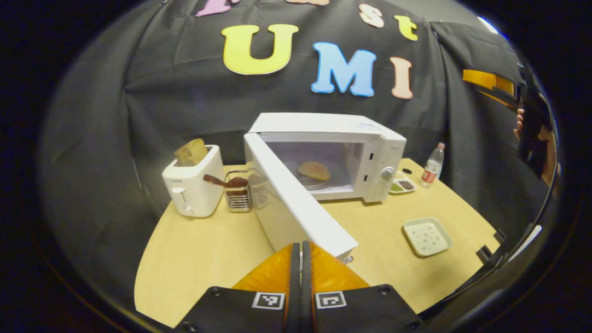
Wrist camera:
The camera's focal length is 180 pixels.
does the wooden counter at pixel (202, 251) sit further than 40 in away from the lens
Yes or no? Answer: No.
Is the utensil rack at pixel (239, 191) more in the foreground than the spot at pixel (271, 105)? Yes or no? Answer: Yes.
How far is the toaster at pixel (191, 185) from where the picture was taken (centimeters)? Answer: 41.6 cm.
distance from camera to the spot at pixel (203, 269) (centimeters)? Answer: 31.7 cm.
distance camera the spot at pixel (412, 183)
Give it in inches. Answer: 25.6 in.
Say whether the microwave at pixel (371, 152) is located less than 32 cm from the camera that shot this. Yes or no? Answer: No.
